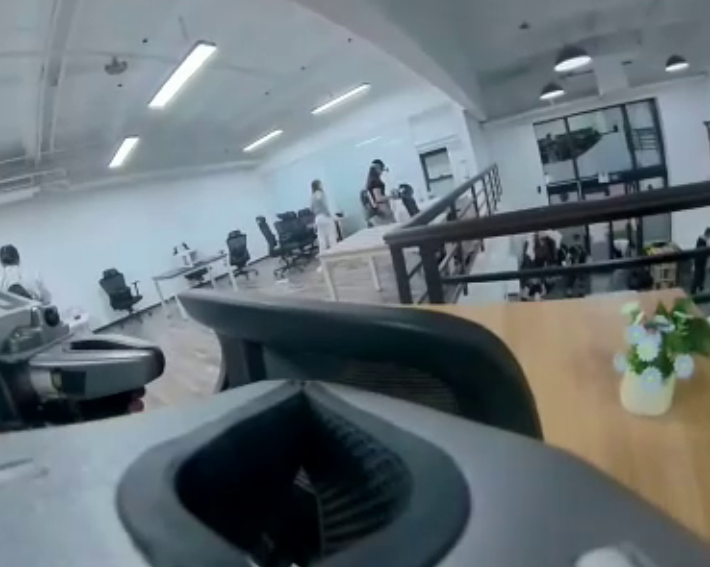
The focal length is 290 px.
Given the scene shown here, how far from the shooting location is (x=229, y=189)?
19.833 ft

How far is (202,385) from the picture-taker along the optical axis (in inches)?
93.10

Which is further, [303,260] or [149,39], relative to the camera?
[303,260]

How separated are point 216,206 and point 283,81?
123.71 inches

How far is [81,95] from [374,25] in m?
4.147

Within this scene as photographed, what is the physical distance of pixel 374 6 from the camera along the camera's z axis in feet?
3.757

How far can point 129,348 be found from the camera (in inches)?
8.13

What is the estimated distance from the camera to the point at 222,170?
5.895 meters

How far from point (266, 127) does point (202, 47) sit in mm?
4329

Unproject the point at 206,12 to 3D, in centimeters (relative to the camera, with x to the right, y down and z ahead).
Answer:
(-154.5, -299.7, 208.8)

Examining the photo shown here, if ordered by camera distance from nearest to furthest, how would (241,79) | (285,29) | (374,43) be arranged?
(374,43) → (285,29) → (241,79)

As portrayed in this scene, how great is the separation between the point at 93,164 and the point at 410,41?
5921 mm

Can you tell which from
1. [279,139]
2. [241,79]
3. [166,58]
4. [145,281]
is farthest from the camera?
[279,139]

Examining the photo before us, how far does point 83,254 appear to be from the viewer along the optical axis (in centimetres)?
401.5

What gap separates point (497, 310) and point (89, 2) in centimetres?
380.6

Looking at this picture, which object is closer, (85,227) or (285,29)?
(285,29)

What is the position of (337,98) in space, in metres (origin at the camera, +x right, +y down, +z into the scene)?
(-0.213, -3.205, 4.429)

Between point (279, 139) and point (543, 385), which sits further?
point (279, 139)

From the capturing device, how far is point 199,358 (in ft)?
9.446

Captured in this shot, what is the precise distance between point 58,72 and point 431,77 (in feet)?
13.341

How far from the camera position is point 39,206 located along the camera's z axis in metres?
3.219

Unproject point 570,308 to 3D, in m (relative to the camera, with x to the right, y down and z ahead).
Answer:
(0.692, 0.097, 0.859)

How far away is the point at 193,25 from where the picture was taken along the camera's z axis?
7.244 feet
